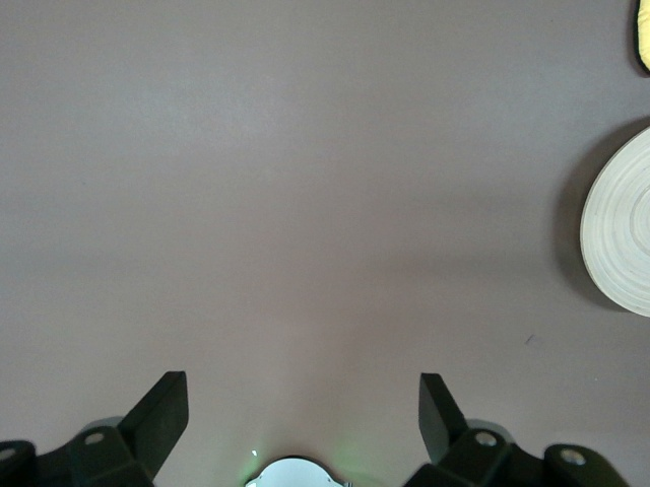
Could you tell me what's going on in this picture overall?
The camera looks at a mostly bare, plain grey surface, with two black gripper fingers reaching in from the bottom and a white rounded part with a faint green glow between them. At the right edge there is an off-white disc with concentric rings, and a bit of something yellow with a dark edge peeks in at the top right corner.
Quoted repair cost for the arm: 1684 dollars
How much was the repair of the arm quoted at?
The repair of the arm was quoted at 1684 dollars.
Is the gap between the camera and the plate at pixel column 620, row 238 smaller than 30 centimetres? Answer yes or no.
No.
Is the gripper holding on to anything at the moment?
No, the gripper's fingers are open with nothing between them.
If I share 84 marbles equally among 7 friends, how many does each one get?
Each friend gets 12 marbles.
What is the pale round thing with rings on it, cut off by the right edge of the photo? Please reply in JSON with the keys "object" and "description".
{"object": "flat round disc, possibly a coaster or trivet", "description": "off-white, with fine concentric rings like a tight coil"}
